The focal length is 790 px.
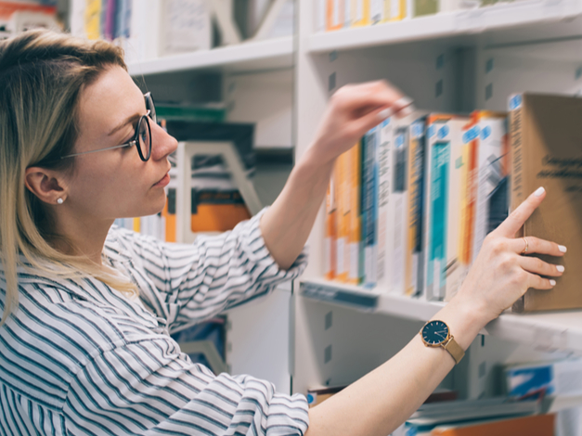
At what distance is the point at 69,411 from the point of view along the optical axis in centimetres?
109

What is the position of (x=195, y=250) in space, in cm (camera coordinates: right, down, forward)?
(-19, 7, 162)

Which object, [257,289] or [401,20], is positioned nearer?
[401,20]

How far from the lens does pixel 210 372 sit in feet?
3.69

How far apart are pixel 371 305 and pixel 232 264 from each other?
0.34m

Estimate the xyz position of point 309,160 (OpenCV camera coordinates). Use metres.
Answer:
(0.03, -0.10, 1.40)

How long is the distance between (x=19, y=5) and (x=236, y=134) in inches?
54.5

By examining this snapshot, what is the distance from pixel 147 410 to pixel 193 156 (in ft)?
3.54

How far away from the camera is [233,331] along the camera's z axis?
230 cm

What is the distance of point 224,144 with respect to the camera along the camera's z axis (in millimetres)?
2107

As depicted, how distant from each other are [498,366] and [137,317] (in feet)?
2.72

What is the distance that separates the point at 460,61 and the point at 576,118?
56 centimetres

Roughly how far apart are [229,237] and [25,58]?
0.51m

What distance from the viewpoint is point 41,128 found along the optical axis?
1231 millimetres

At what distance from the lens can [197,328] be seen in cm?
234

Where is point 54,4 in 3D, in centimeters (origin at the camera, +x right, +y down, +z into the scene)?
(-90, -82, 317)

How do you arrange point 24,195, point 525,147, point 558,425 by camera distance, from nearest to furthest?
1. point 525,147
2. point 24,195
3. point 558,425

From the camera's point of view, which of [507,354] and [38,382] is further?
[507,354]

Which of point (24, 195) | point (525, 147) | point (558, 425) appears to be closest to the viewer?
point (525, 147)

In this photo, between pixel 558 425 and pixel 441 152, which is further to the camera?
pixel 558 425

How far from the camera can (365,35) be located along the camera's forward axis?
4.40ft

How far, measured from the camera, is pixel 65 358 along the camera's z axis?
42.9 inches

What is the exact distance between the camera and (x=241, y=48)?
1714 millimetres
